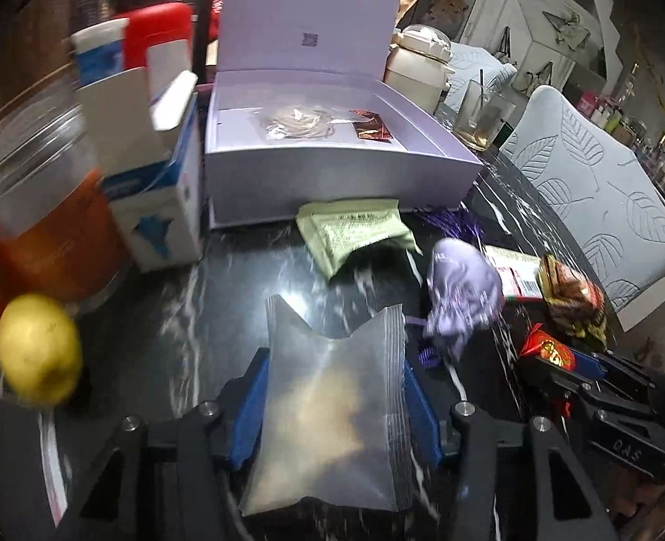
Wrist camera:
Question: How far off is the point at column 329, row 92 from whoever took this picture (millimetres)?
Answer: 318 millimetres

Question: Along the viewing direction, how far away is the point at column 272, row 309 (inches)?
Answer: 6 inches

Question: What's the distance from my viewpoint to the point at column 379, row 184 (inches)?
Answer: 8 inches

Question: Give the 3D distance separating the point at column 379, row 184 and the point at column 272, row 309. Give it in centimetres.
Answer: 12 centimetres

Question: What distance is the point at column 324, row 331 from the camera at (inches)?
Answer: 6 inches

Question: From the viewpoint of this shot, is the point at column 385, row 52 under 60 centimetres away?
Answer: yep

